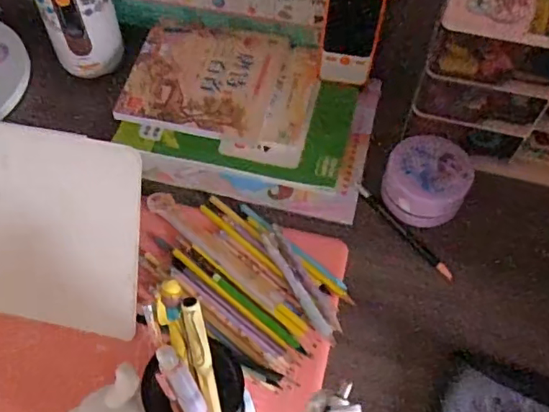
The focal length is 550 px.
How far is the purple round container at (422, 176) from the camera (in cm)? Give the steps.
Opposite edges: (381, 182), (473, 182)
Physical size across the view ≈ 9.6 cm
Size in the image = 473 - 381 = 92 px
Depth = focal length · physical size / size in the image = 550 · 9.6 / 92 = 57.4 cm
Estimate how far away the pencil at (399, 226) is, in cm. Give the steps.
Opposite edges: (356, 186), (453, 279)
Physical size across the view ≈ 13.8 cm
Size in the image = √((453 - 356)² + (279 - 186)²) = 134 px
Depth = focal length · physical size / size in the image = 550 · 13.8 / 134 = 56.6 cm
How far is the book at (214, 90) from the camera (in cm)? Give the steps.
Opposite edges: (131, 68), (312, 97)
Physical size across the view ≈ 21.5 cm
Size in the image = √((312 - 131)² + (97 - 68)²) = 183 px
Depth = focal length · physical size / size in the image = 550 · 21.5 / 183 = 64.6 cm
